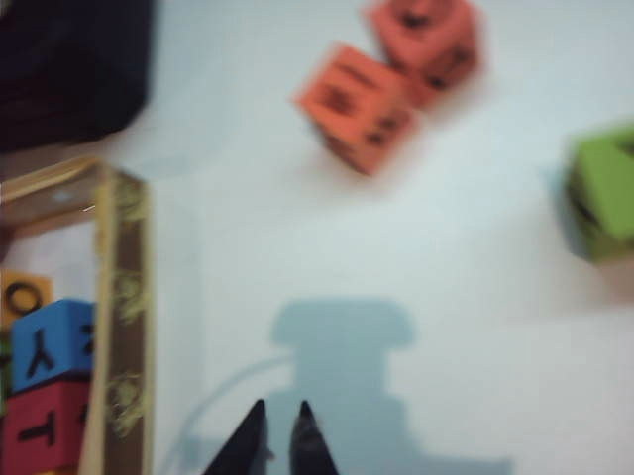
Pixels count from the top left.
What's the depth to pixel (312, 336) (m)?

Looks like 0.294 meters.

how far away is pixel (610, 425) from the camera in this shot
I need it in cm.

Maybe 22.9 centimeters.

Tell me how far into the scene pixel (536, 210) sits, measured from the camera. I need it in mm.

267 millimeters, roughly.

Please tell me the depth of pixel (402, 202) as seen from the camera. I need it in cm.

The camera is 29.7 centimeters from pixel (402, 202).

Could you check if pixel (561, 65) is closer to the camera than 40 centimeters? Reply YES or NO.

YES

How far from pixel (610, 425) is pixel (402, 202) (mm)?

The distance is about 166 millimeters.

